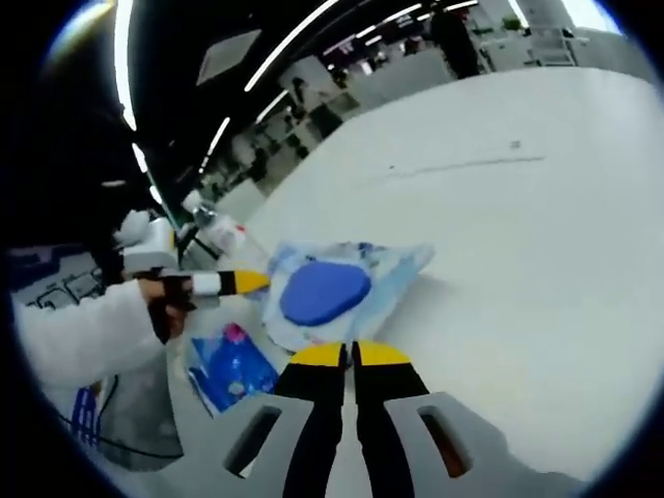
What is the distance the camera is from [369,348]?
0.093 metres

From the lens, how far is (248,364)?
18.8 cm

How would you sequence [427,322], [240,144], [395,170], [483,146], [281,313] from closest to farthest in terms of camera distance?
[427,322], [281,313], [483,146], [395,170], [240,144]

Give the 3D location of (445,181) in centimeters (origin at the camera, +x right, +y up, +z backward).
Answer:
(12.0, 7.5, -23.4)

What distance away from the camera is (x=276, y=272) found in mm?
268

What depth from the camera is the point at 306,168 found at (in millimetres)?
665

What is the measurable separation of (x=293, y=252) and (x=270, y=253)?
0.395 ft

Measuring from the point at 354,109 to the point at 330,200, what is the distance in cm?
248.5

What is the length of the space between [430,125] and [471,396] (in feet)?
1.474

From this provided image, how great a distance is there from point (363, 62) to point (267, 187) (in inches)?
119.93

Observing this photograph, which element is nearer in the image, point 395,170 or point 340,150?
point 395,170

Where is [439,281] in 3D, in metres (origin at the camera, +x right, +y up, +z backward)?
(0.074, -0.030, -0.160)

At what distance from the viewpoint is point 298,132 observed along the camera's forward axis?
3.791 meters

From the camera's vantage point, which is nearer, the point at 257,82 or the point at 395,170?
the point at 395,170

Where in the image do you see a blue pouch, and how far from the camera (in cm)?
(230, 374), 17.9 cm

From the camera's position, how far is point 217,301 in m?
0.209

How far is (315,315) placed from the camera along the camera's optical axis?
178 mm

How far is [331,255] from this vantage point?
0.796 feet
